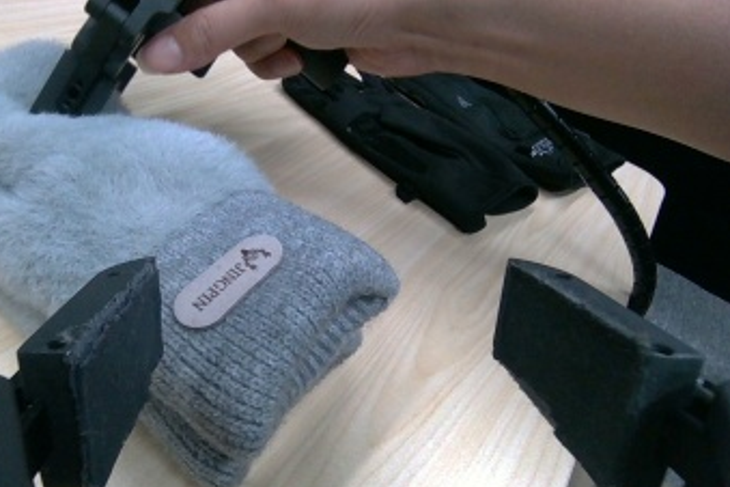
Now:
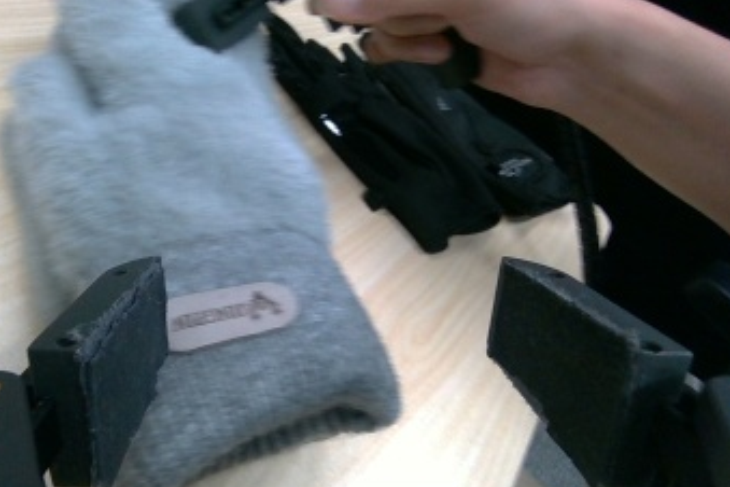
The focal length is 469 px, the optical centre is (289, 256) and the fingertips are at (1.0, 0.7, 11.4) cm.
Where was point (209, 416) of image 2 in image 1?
[268, 352]
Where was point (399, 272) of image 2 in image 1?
[438, 253]
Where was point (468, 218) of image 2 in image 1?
[501, 196]
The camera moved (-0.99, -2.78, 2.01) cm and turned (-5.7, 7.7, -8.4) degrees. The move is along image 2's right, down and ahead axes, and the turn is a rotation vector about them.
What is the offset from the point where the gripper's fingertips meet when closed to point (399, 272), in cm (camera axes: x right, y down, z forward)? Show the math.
Same point in image 1: (438, 253)
Lens distortion: small
With the camera's turn undone = (438, 253) rotated by (5.7, -7.7, 8.4) degrees = (374, 224)
Disparity in y = 224 - 272 = -48 px
Pixels from centre = 224 - 256 = -32 px
Depth = (focal length * move down - pixels from centre * move ahead) / disparity = (469 * (-2.78) - (-32) * 2.01) / (-48) = (-1303.82 - (-64.32)) / (-48) = -1239.5 / (-48) = 25.8 cm
Right of the camera = (x - centre x) * depth / focal length = (399 - 289) * 25.8 / 469 = 6.1 cm
Down from the camera = (y - centre y) * depth / focal length = (272 - 256) * 25.8 / 469 = 0.9 cm
From the fingertips = (right, down, depth) - fingertips = (6.1, 0.9, 25.8) - (1.0, 0.7, 11.4) = (5.1, 0.2, 14.4) cm
Between the fingers? no
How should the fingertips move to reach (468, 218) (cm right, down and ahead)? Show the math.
Same point in image 1: (501, 196)
Lens distortion: small
With the camera's turn undone = (501, 196) rotated by (5.7, -7.7, 8.4) degrees = (441, 178)
Disparity in y = 178 - 218 = -40 px
Pixels from centre = 178 - 256 = -78 px
Depth = (focal length * move down - pixels from centre * move ahead) / disparity = (469 * (-2.78) - (-78) * 2.01) / (-40) = (-1303.82 - (-156.78)) / (-40) = -1147.04 / (-40) = 28.7 cm
Right of the camera = (x - centre x) * depth / focal length = (468 - 289) * 28.7 / 469 = 11.0 cm
Down from the camera = (y - centre y) * depth / focal length = (218 - 256) * 28.7 / 469 = -2.3 cm
From the fingertips = (right, down, depth) - fingertips = (11.0, -2.3, 28.7) - (1.0, 0.7, 11.4) = (10.0, -3.0, 17.3) cm
Between the fingers? no
